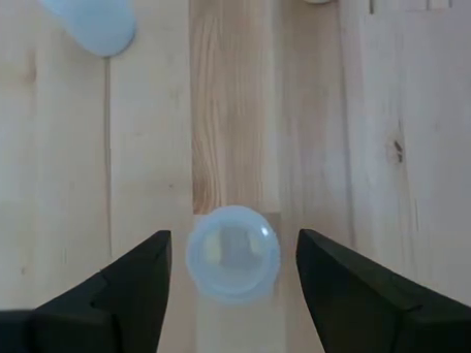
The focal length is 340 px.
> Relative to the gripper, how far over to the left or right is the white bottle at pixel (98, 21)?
58 millimetres left
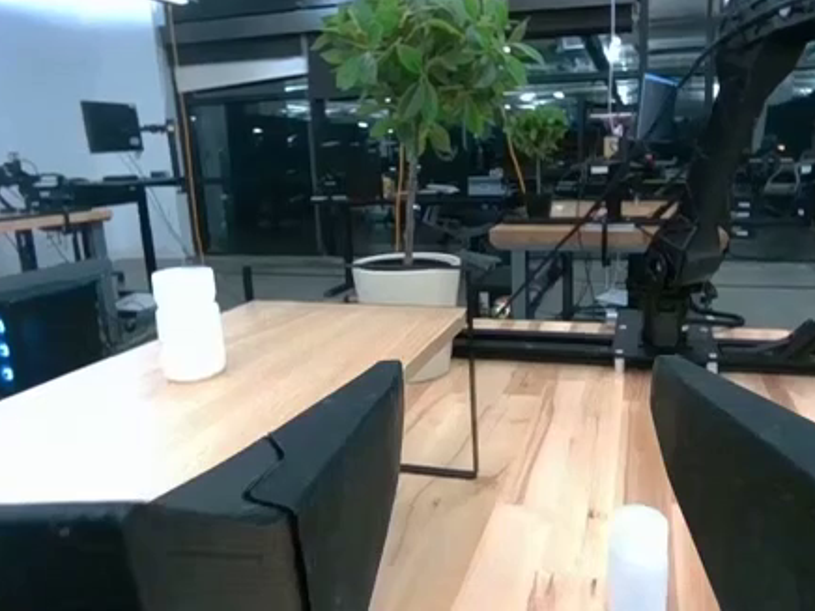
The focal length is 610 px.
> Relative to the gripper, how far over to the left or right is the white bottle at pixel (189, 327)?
165 millimetres left
